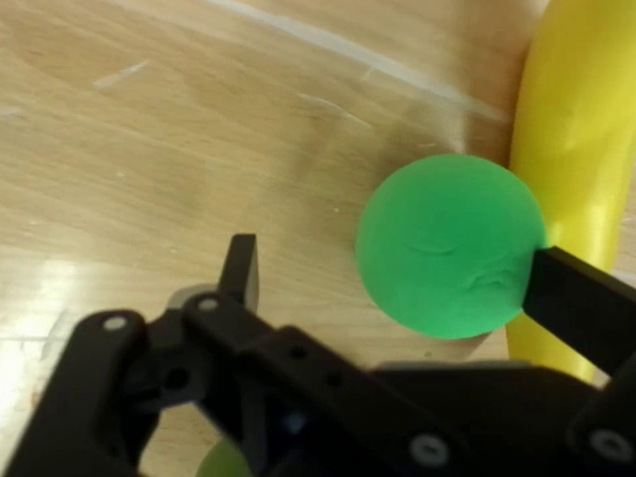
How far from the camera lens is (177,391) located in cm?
10.5

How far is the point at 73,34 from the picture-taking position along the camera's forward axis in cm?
14.6

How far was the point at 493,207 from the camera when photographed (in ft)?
0.455

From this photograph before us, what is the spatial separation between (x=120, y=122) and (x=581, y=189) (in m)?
0.151

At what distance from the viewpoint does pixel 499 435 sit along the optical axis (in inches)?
3.13

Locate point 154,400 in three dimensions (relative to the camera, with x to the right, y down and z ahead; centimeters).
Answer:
(-3.4, 3.4, 10.2)

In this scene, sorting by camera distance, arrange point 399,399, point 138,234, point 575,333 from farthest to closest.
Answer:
point 138,234 > point 575,333 > point 399,399

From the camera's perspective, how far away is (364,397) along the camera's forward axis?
0.077 meters

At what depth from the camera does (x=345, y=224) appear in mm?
181

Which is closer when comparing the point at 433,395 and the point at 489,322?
the point at 433,395

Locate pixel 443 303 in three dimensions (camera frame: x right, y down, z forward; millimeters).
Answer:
(36, 19, 141)

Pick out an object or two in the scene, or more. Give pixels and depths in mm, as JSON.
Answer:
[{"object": "green ball", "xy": [451, 244], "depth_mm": 137}]

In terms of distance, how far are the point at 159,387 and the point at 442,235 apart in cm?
8.3

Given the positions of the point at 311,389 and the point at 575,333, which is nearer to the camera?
the point at 311,389

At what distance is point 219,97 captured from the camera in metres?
0.158

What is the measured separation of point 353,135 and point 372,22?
3.6 cm

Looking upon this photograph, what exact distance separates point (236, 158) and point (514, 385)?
113 millimetres

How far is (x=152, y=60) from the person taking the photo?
0.497 feet
